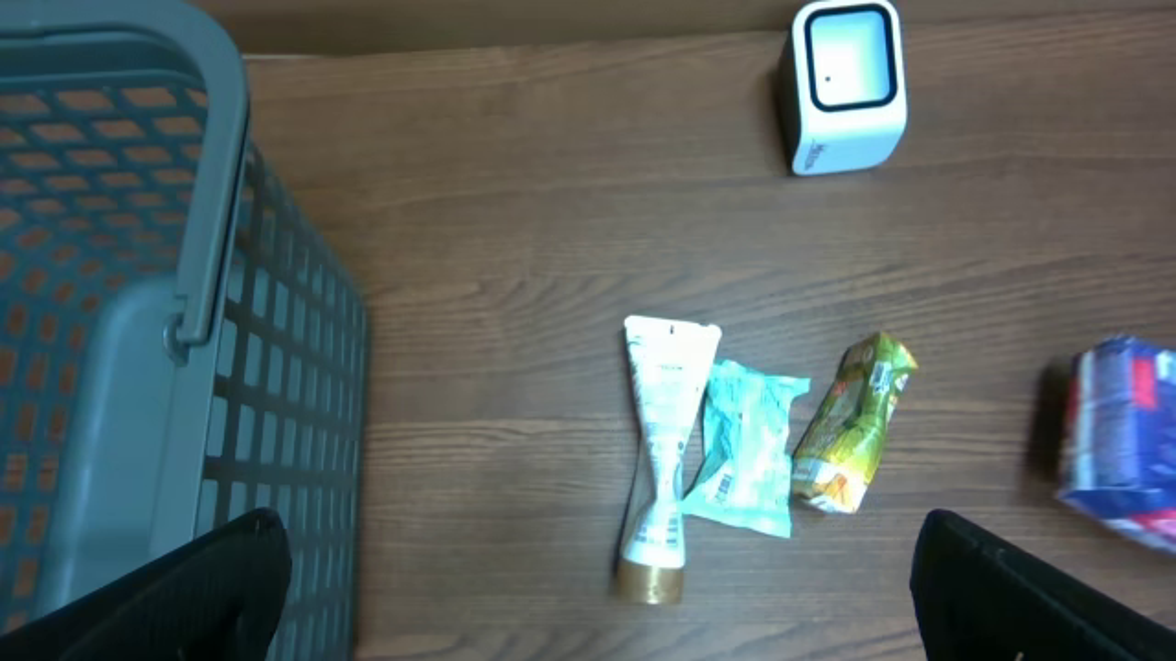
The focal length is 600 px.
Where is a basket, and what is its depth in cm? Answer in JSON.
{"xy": [186, 320], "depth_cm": 22.7}
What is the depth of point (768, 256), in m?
0.526
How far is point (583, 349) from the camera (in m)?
0.509
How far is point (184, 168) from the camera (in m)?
0.373
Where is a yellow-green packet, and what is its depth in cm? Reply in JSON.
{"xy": [842, 443], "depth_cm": 42.5}
